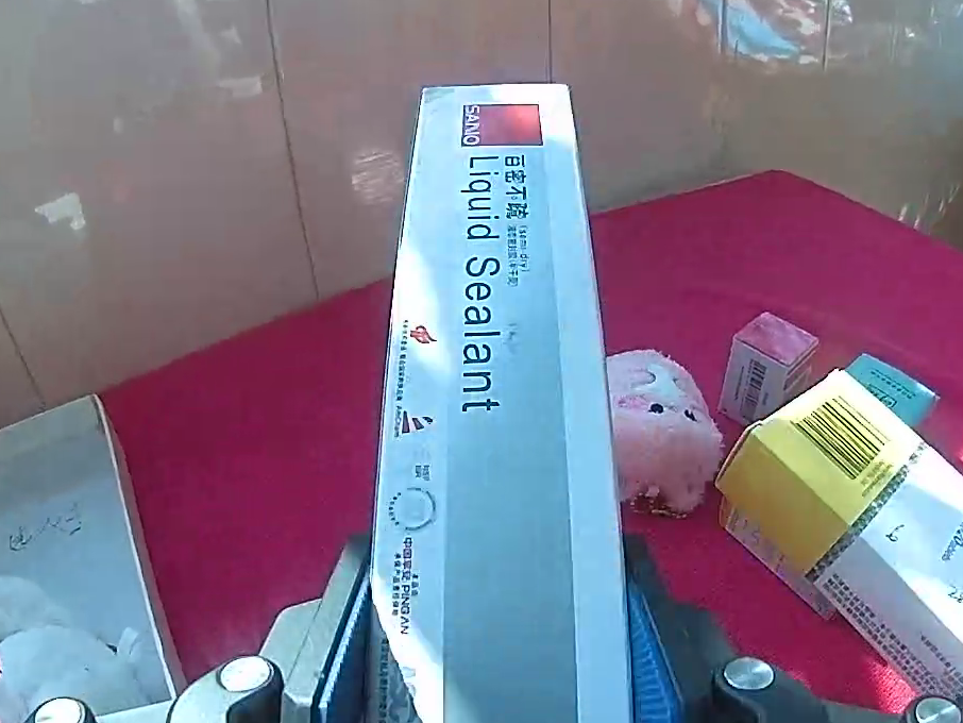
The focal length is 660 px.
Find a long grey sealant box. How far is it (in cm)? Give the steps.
Position in the image: (495, 446)
Edges: (379, 437), (611, 430)
Span in the image = √((611 - 379)² + (437 - 430)²) = 232 px
Real span ≈ 4.1 cm
Distance from the camera = focal length × real span / span in the image = 660 × 4.1 / 232 = 11.7 cm
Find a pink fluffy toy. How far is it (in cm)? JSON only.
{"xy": [662, 429], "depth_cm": 25.8}
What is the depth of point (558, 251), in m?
0.137
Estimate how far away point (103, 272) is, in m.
0.326
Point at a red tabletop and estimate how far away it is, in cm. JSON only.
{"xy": [875, 274], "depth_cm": 42.0}
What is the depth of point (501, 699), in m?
0.088
